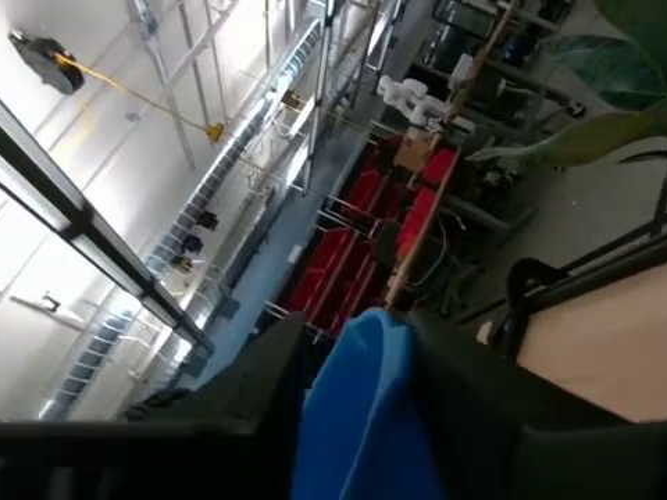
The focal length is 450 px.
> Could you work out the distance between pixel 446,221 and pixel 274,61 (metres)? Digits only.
2.122
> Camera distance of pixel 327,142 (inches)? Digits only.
194.7
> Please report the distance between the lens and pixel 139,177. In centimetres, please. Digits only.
313.0
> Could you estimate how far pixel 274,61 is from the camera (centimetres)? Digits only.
410.2
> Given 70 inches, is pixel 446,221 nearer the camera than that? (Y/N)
N
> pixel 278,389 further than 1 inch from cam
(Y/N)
Y
